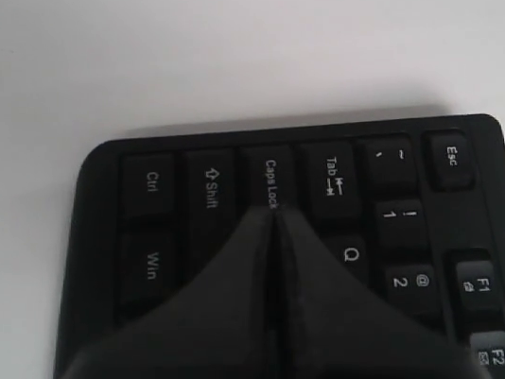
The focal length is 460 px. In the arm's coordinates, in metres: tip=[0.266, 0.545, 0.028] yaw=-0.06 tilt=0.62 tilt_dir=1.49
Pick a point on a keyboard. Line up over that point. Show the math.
Keyboard: pixel (150, 183)
Where the gripper would land: (268, 262)
Offset right in the image ≈ -0.037 m
Offset up in the image ≈ 0.023 m
Image right, in the arm's axes = (cos(yaw), sin(yaw)) = (cos(-0.06), sin(-0.06)) = (0.998, -0.060)
Image up, in the arm's axes = (-sin(yaw), cos(yaw)) = (0.060, 0.998)
Move = offset right × image right + offset up × image up = -0.037 × (0.998, -0.060) + 0.023 × (0.060, 0.998) = (-0.036, 0.025) m
Goal = tip + move = (0.266, 0.545) + (-0.036, 0.025) = (0.230, 0.570) m
Distance to move = √((-0.036)² + 0.025²) = 0.044 m
Lined up already (within 0.02 m)? 0.044 ≥ 0.02, so no
